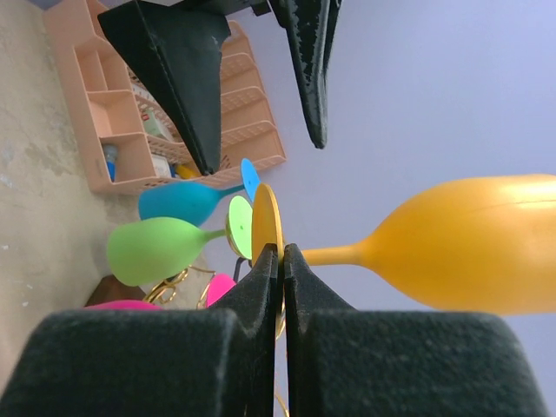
**Question:** Where along the depth axis is the bowl at (469, 244), counting from the camera (cm)?
**Answer:** 15.5 centimetres

**Question:** Where along the depth axis is the spot at (492, 183), counting from the camera (cm)?
**Answer:** 16.9 centimetres

**Question:** How far off is the spot at (469, 61) from whoever took this picture (cm)?
**Answer:** 71.4 centimetres

**Question:** I want to know how far the spot at (209, 302) is from the camera. (in cm)
**Answer:** 27.9 centimetres

**Question:** I want to know how far the spot at (9, 263) is from the camera. (in cm)
**Answer:** 40.0 centimetres

**Question:** I'm trying to tell which is farther from the camera, the spot at (346, 156) or the spot at (121, 266).
**Answer:** The spot at (346, 156)

**Question:** Give the depth of the spot at (306, 202) relative to the camera. (in cm)
**Answer:** 81.0 centimetres

**Question:** How far off is the spot at (9, 263) from the bowl at (469, 244) (cm)?
**Answer:** 48.0 centimetres

